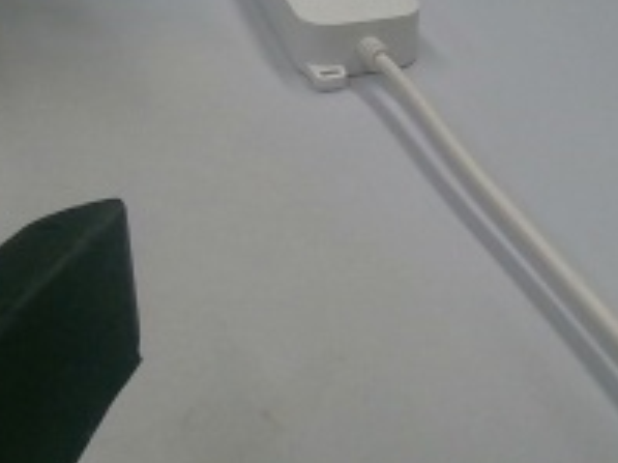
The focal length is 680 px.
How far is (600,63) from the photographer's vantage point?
367mm

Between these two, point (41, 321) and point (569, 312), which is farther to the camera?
point (569, 312)

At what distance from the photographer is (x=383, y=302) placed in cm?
23.7

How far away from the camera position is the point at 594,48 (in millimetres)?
379

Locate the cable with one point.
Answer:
(551,268)

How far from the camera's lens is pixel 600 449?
0.646ft

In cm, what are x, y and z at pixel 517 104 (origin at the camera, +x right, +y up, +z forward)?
(10.6, 6.5, 33.3)

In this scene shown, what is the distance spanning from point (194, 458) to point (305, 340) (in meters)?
0.051

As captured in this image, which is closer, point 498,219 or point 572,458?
point 572,458

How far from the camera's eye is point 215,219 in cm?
26.6

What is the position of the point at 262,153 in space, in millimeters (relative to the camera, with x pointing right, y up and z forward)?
(-20, 34, 298)

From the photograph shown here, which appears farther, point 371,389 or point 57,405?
point 371,389

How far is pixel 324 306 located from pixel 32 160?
0.144m

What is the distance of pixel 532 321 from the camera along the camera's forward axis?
231mm

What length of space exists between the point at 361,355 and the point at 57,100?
0.646ft

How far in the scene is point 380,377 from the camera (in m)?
0.215

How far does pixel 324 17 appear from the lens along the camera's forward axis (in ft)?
1.078

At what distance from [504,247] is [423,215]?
3.4 centimetres
